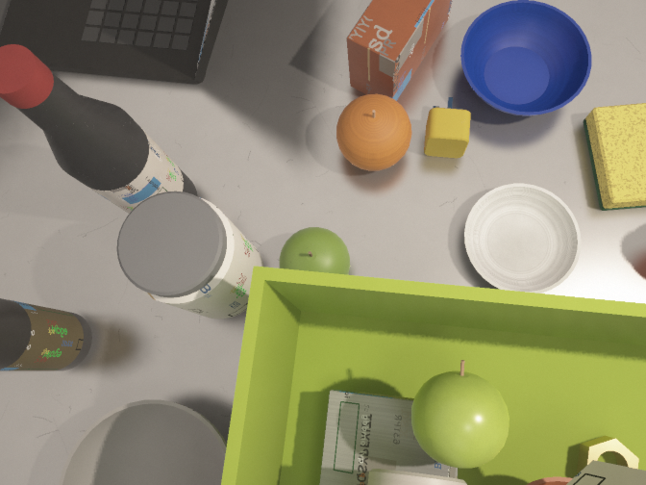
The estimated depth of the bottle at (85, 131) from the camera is 35.3 cm.
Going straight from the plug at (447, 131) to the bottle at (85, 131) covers 28.9 cm.
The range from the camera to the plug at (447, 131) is 47.0 cm.
